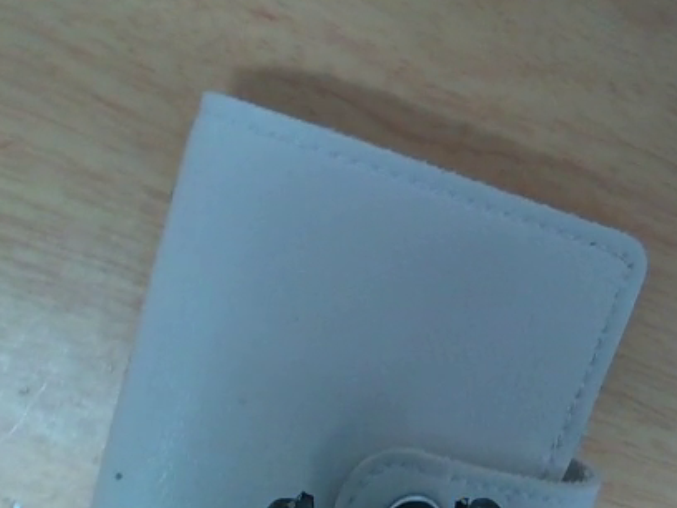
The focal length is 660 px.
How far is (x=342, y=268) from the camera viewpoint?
10.0cm

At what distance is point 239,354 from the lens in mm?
100

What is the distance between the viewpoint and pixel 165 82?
10.8 cm

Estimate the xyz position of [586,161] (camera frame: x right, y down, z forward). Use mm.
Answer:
(44, -16, 113)

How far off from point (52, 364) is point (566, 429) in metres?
0.088

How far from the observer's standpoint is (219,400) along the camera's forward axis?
0.100 m

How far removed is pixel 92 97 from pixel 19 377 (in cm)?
4.9

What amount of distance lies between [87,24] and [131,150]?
0.78 inches

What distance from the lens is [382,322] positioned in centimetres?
10.1

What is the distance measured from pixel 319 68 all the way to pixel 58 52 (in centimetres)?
4.0

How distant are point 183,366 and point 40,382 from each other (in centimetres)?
3.1

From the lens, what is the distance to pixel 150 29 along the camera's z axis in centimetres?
10.7

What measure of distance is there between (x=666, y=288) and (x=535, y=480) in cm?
4.4

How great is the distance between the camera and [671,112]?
0.371ft

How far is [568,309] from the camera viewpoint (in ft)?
0.339

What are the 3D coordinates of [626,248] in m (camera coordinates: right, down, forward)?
(0.048, -0.001, 0.106)

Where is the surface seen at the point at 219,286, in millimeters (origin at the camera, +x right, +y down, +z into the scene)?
(-18, 5, 100)

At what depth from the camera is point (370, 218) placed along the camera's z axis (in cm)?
10.1
